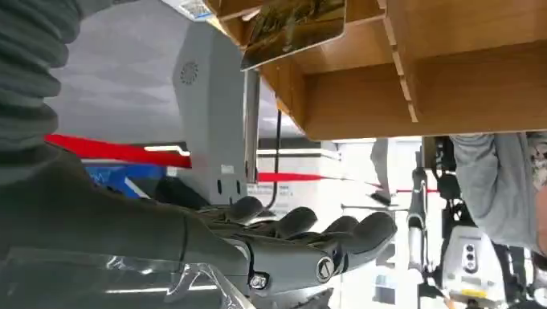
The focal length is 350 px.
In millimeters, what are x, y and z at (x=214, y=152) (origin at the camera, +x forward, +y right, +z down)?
(1216, -204, -7)

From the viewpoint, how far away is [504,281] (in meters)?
1.600

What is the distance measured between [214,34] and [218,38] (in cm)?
2.4

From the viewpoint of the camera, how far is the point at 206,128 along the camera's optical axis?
120.2 centimetres

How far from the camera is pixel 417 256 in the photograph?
189.3cm

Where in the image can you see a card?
(295,25)

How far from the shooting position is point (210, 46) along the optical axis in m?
1.236

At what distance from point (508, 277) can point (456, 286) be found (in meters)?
0.238

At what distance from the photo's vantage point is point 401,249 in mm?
5563

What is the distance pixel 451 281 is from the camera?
1703 mm

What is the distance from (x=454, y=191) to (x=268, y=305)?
413.4 cm

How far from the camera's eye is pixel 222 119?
1252mm

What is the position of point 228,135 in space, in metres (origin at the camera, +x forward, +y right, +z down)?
(1.268, -0.161, -0.071)

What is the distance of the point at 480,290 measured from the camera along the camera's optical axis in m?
1.625

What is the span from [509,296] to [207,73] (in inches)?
66.48

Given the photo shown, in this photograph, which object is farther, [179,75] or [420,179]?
[420,179]
